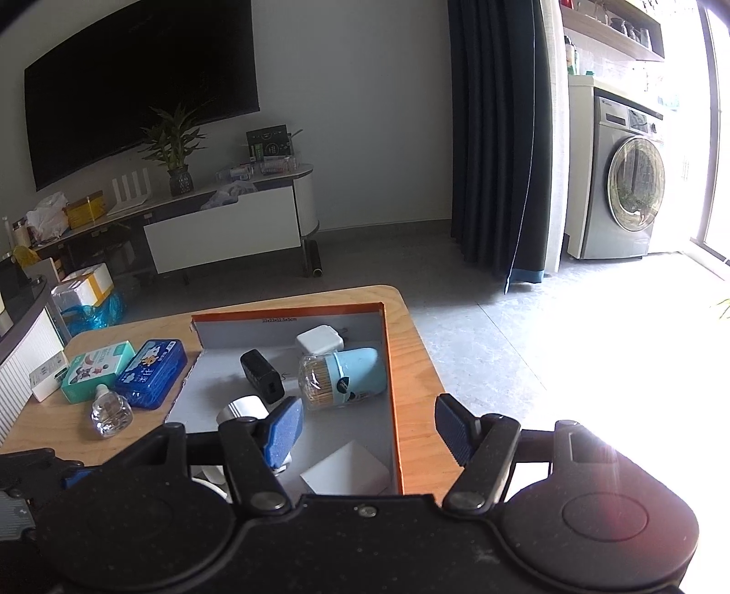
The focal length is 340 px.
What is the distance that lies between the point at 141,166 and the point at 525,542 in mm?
1786

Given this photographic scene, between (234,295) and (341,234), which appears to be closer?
(234,295)

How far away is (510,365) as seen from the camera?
879 mm

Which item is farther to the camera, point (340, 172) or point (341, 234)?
point (341, 234)

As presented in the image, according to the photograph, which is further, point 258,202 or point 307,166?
point 307,166

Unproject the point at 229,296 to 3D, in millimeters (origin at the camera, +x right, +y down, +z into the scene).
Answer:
(-555, -95, 1309)

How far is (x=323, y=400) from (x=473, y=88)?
4.260 ft

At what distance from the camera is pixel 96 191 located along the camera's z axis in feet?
4.042

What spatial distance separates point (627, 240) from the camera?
4.379 ft

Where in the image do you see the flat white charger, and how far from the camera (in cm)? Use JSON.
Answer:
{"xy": [349, 471], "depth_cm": 21.7}

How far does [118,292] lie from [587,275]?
82.39 inches

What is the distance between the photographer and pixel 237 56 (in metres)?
1.061

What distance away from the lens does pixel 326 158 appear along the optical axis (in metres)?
1.432

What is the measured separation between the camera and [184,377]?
0.343 m

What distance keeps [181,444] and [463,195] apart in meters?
1.512

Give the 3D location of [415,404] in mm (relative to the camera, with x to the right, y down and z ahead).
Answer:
(43, 74, 295)

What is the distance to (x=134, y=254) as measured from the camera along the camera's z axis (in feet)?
4.551

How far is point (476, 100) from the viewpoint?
3.405ft
